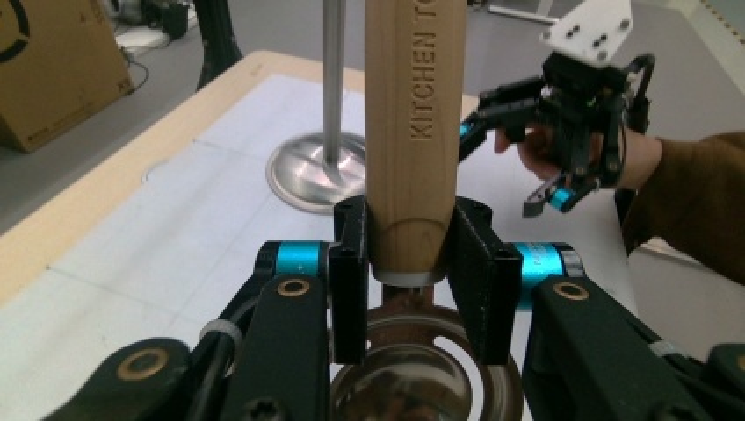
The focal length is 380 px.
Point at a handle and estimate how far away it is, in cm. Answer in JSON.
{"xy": [413, 158], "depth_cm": 9.0}
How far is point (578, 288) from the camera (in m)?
0.069
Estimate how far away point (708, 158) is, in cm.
34.1
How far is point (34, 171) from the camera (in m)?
1.272
